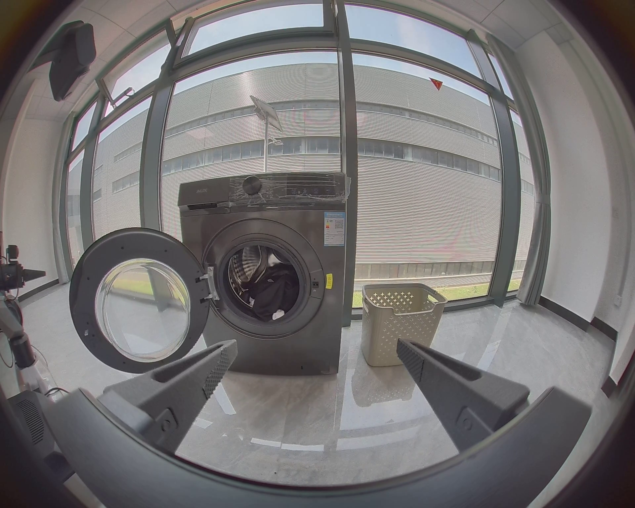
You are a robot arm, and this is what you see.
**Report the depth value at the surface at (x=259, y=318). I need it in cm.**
60.3

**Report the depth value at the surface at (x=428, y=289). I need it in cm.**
80.6

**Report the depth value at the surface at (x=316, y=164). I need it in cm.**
100.9

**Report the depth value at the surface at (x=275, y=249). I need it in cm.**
55.1

